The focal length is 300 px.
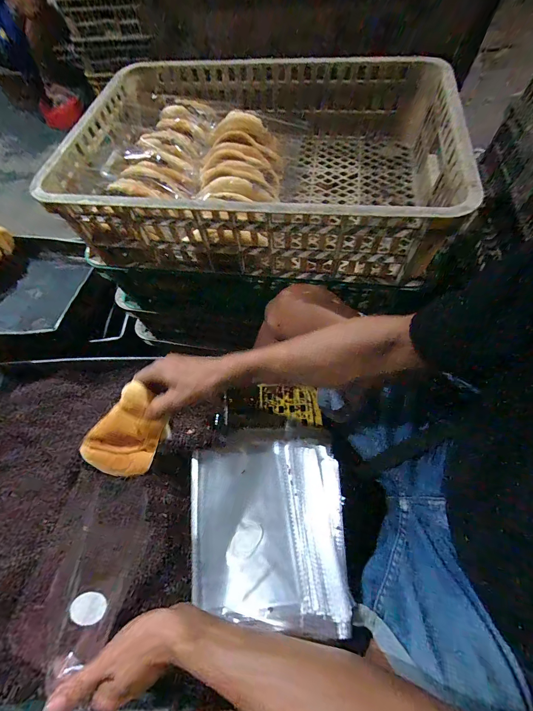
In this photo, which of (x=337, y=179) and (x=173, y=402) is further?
(x=337, y=179)

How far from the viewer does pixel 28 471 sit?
48.7cm

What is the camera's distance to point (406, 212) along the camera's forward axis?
0.357 meters

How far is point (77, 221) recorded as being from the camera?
0.460 meters

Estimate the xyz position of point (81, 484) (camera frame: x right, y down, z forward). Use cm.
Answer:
(-28.5, 19.8, 46.7)

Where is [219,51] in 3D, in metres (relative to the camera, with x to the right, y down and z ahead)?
(-0.100, -0.649, 0.648)

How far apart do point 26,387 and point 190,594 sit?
454mm

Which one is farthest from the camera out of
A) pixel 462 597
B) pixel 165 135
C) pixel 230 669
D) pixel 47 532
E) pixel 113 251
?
pixel 165 135

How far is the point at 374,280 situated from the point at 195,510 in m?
0.433

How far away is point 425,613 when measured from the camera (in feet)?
1.098

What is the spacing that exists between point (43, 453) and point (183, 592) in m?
0.325

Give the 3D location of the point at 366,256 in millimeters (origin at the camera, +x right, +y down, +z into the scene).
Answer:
(142, -141, 432)

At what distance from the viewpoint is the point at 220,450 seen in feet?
1.537

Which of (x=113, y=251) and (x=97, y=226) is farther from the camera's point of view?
(x=113, y=251)

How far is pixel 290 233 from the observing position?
413 mm

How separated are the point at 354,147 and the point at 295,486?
65.5 cm

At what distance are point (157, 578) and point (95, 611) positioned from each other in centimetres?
7.5

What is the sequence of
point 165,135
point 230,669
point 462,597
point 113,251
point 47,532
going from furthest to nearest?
point 165,135 > point 113,251 > point 47,532 > point 462,597 > point 230,669

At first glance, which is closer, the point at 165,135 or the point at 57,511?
the point at 57,511

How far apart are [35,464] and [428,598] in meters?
0.588

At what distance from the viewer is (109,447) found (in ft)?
1.344

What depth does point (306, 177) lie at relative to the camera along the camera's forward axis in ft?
1.982

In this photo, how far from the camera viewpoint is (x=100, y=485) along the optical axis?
0.461 metres
